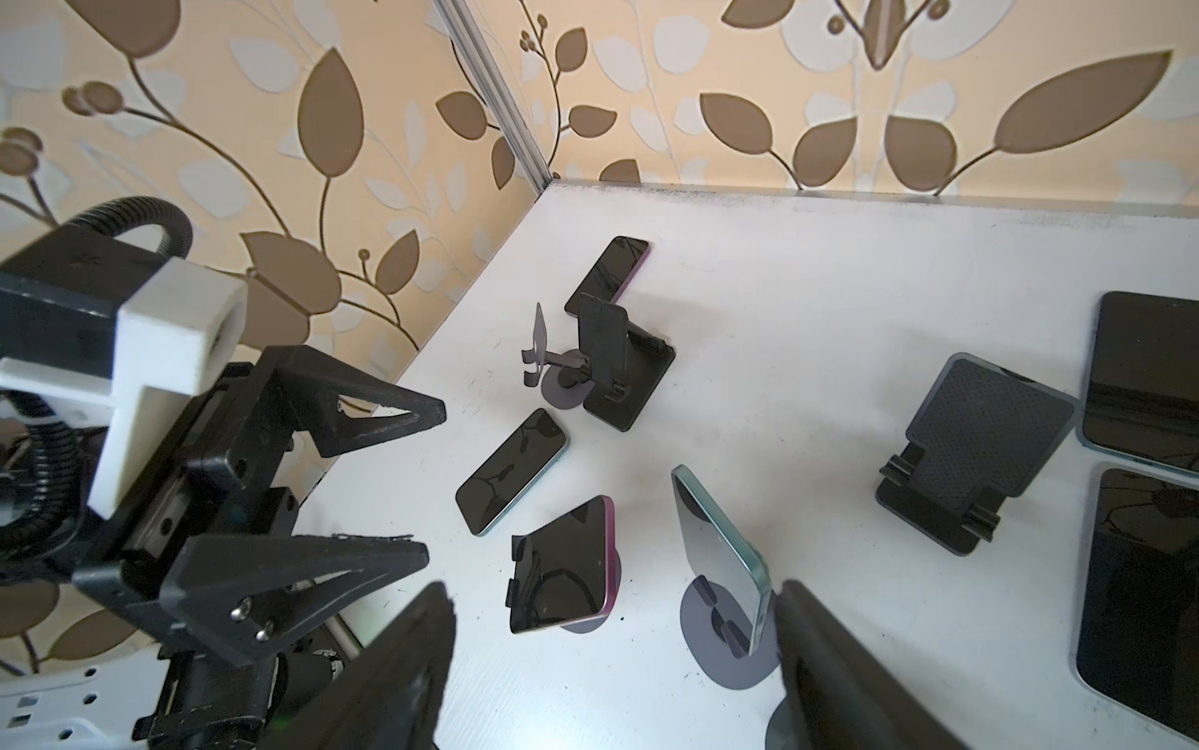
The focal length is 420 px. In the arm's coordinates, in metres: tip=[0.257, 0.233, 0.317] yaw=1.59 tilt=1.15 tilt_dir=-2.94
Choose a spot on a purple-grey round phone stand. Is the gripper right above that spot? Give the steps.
Purple-grey round phone stand: pixel (734, 673)
Where the gripper would land: (754, 681)
Offset right in the image ≈ -0.014 m
Offset up in the image ≈ 0.005 m
Image right, in the arm's axes = (cos(yaw), sin(yaw)) = (cos(1.59), sin(1.59)) = (-0.019, 1.000)
Image up, in the arm's axes = (-sin(yaw), cos(yaw)) = (-1.000, -0.019)
Move = offset right · image right + offset up · image up = -0.014 · (-0.019, 1.000) + 0.005 · (-1.000, -0.019) = (-0.005, -0.014) m
Goal = tip + move = (0.257, 0.233) + (-0.005, -0.014) = (0.252, 0.219) m
Length of the move = √((-0.005)² + (-0.014)²) = 0.015 m
Lined up (within 0.02 m)? 0.015 < 0.02, so yes
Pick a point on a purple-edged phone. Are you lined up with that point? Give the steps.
Purple-edged phone: pixel (564, 584)
Where the gripper would land: (754, 681)
Offset right in the image ≈ -0.112 m
Offset up in the image ≈ 0.050 m
Image right, in the arm's axes = (cos(yaw), sin(yaw)) = (cos(1.59), sin(1.59)) = (-0.019, 1.000)
Image up, in the arm's axes = (-sin(yaw), cos(yaw)) = (-1.000, -0.019)
Move = offset right · image right + offset up · image up = -0.112 · (-0.019, 1.000) + 0.050 · (-1.000, -0.019) = (-0.048, -0.113) m
Goal = tip + move = (0.257, 0.233) + (-0.048, -0.113) = (0.209, 0.120) m
Length of the move = √((-0.048)² + (-0.113)²) = 0.123 m
Lined up (within 0.02 m)? 0.123 ≥ 0.02, so no
